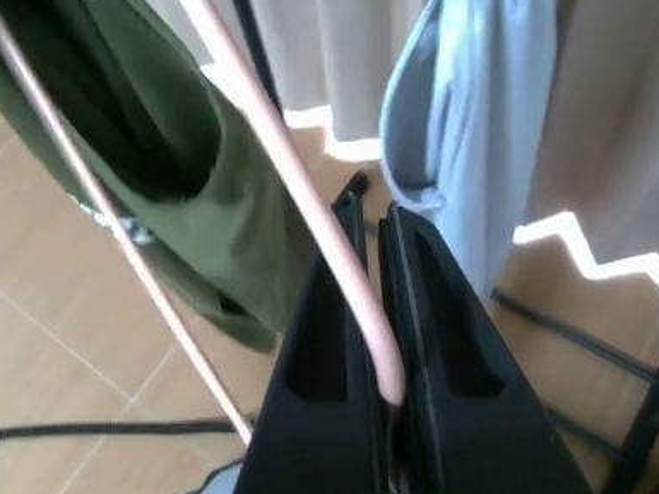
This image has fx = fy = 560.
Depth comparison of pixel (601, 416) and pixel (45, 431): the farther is pixel (45, 431).
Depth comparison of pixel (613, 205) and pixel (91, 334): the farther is pixel (91, 334).
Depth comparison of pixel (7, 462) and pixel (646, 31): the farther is pixel (7, 462).
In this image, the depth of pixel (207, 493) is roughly 843 millimetres.
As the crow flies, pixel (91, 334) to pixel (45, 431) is 224 millimetres.
